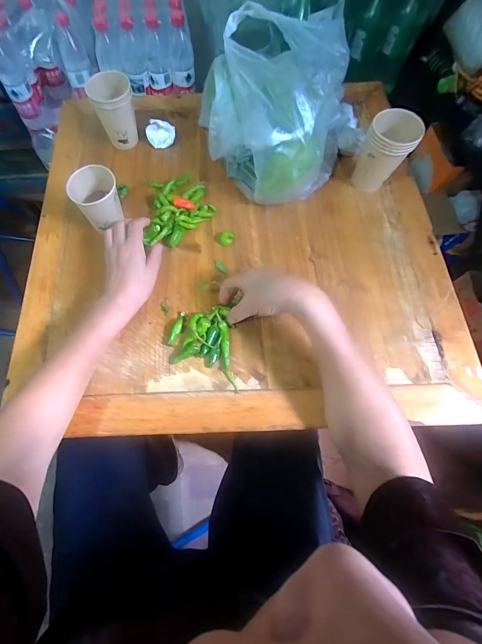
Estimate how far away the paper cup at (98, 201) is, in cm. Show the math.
Opposite edges: (79, 168), (114, 224)
Physical size ≈ 10.8 cm
Size in pixels = √((114 - 79)² + (224 - 168)²) = 66 px
Focal length ≈ 300 px
Distance from the camera = focal length · physical size / size in pixels = 300 · 10.8 / 66 = 49.1 cm
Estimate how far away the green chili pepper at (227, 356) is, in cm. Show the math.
Opposite edges: (220, 315), (230, 384)
Physical size ≈ 9.9 cm
Size in pixels = √((230 - 220)² + (384 - 315)²) = 70 px
Distance from the camera = focal length · physical size / size in pixels = 300 · 9.9 / 70 = 42.4 cm
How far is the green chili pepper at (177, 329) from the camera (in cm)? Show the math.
Opposite edges: (185, 313), (168, 345)
Physical size ≈ 5.4 cm
Size in pixels = √((185 - 168)² + (345 - 313)²) = 36 px
Distance from the camera = focal length · physical size / size in pixels = 300 · 5.4 / 36 = 45.0 cm
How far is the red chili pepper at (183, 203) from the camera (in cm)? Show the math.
Opposite edges: (171, 202), (196, 207)
Physical size ≈ 4.2 cm
Size in pixels = √((196 - 171)² + (207 - 202)²) = 25 px
Distance from the camera = focal length · physical size / size in pixels = 300 · 4.2 / 25 = 50.4 cm
